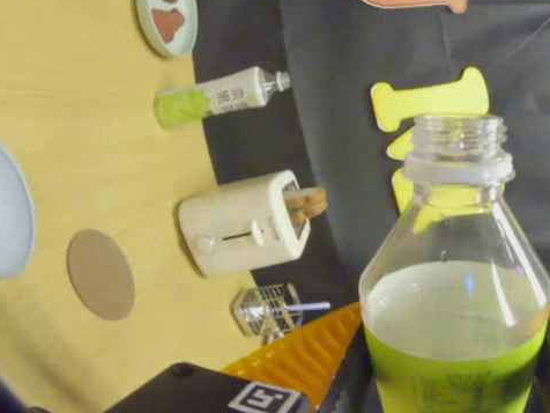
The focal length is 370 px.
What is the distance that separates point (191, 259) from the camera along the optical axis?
582mm

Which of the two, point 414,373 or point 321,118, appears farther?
point 321,118

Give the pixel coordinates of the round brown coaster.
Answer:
(102, 274)

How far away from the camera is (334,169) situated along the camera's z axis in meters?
0.75

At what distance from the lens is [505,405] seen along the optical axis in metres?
0.10

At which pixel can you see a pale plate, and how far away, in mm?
(164,5), 526 mm

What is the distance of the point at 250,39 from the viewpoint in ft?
2.26

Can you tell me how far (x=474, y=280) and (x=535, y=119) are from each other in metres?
0.79

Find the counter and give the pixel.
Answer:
(46, 110)

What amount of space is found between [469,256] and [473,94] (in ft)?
2.38

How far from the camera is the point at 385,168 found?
0.74 m

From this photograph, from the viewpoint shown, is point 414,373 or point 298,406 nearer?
point 298,406

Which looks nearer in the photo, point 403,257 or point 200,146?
point 403,257

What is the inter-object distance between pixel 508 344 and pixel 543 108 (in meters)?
0.81

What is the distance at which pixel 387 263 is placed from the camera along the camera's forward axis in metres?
0.12

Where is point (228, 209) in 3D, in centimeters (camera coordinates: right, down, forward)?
(-6.6, 0.7, 51.5)

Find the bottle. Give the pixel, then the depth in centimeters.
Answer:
[456,308], 9.6 centimeters

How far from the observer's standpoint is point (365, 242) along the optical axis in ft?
2.58

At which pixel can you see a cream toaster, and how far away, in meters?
[244, 225], 0.520 meters

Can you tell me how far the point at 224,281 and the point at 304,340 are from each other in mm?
547

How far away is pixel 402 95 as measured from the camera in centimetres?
68.7

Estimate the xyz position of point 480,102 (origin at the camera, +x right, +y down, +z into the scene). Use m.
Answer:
(0.422, -0.253, 0.666)
